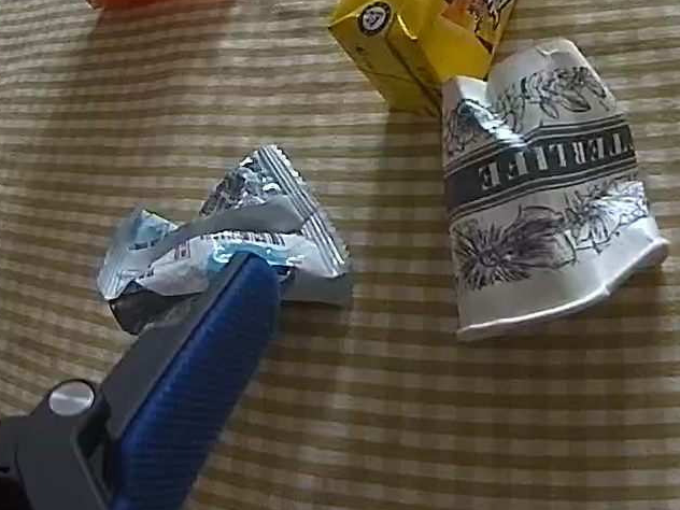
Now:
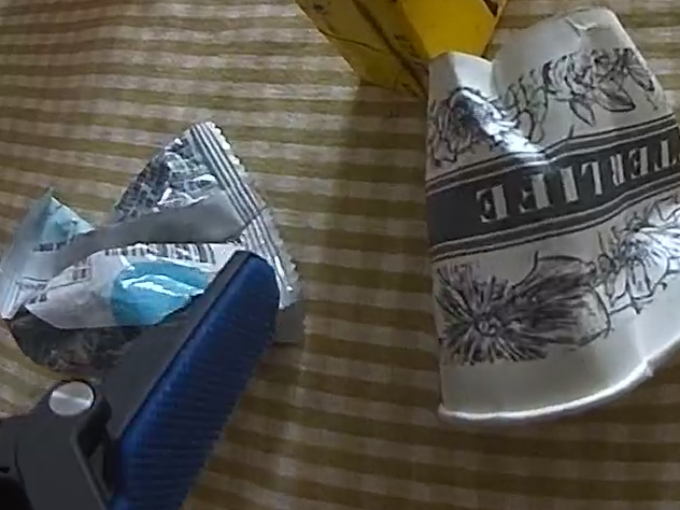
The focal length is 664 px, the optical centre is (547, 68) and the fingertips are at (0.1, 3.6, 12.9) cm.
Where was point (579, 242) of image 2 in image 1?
[549, 197]
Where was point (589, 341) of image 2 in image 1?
[559, 266]
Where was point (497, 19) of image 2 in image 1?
[492, 55]
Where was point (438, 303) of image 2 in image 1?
[455, 253]
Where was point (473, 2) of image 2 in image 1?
[473, 42]
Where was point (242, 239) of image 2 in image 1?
[302, 230]
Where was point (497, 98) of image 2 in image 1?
[490, 105]
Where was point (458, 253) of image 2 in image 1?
[467, 212]
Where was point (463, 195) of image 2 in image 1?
[469, 173]
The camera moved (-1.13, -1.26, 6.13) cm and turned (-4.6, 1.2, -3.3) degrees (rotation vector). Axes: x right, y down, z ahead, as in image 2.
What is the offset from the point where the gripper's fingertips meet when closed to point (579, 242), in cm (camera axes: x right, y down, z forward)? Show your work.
In image 1: (549, 197)
Lens distortion: small
Corrected for the turn = (549, 197) rotated by (4.6, -1.2, 3.3) degrees = (529, 142)
Disparity in y = 142 - 242 = -100 px
Pixels from centre = 142 - 68 = 74 px
Depth = (focal length * move down - pixels from centre * move ahead) / disparity = (664 * (-1.26) - 74 * 6.13) / (-100) = (-836.64 - 453.62) / (-100) = -1290.26 / (-100) = 12.9 cm
Right of the camera = (x - centre x) * depth / focal length = (579 - 547) * 12.9 / 664 = 0.6 cm
Down from the camera = (y - centre y) * depth / focal length = (242 - 68) * 12.9 / 664 = 3.4 cm
Offset = (right, down, depth) - fingertips = (0.6, 3.4, 12.9) - (0.1, 3.6, 12.9) = (0.5, -0.2, 0.0) cm
Between the fingers? yes
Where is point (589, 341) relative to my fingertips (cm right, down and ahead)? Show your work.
In image 1: (559, 266)
Lens distortion: significant, but it mostly cancels in the depth
Corrected for the turn = (559, 266) rotated by (4.6, -1.2, 3.3) degrees = (535, 209)
Disparity in y = 209 - 341 = -132 px
Pixels from centre = 209 - 68 = 141 px
Depth = (focal length * move down - pixels from centre * move ahead) / disparity = (664 * (-1.26) - 141 * 6.13) / (-132) = (-836.64 - 864.33) / (-132) = -1700.97 / (-132) = 12.9 cm
Right of the camera: about 0.9 cm
Down from the camera: about 5.7 cm
Offset = (right, down, depth) - fingertips = (0.9, 5.7, 12.9) - (0.1, 3.6, 12.9) = (0.8, 2.1, 0.0) cm
Between the fingers? no
